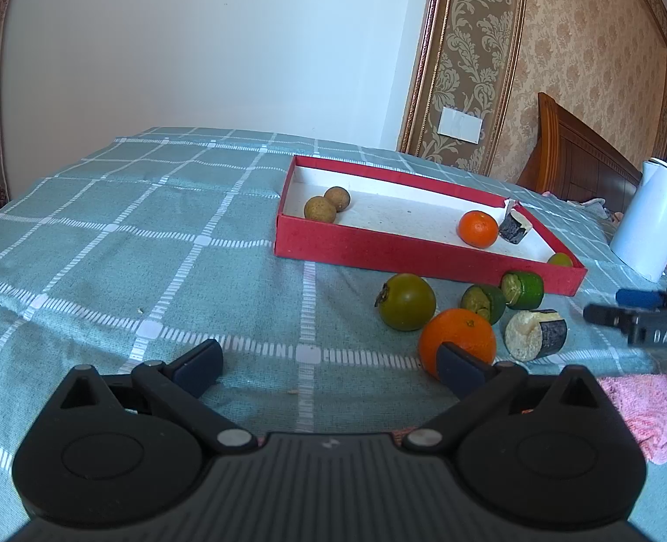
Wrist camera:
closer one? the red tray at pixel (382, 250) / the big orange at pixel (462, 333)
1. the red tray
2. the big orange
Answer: 2
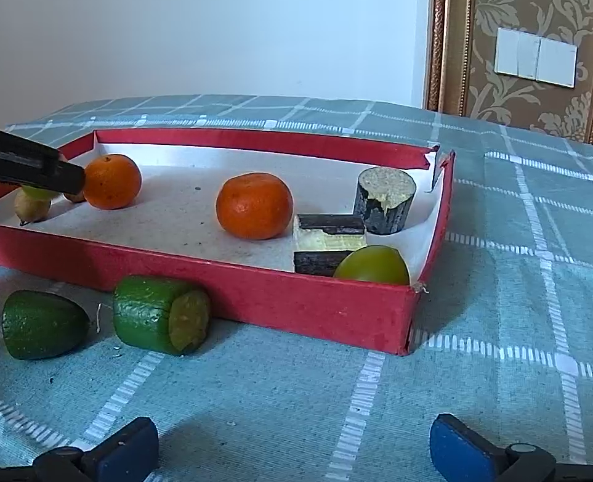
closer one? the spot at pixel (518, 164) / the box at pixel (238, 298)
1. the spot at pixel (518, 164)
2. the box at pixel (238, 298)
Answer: 2
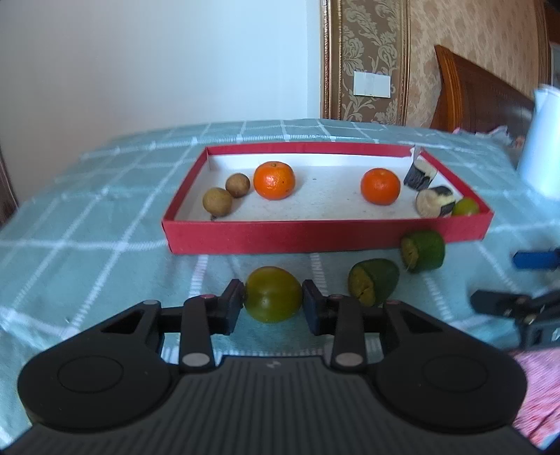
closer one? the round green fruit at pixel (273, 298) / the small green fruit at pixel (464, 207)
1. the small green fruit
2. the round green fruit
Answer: 2
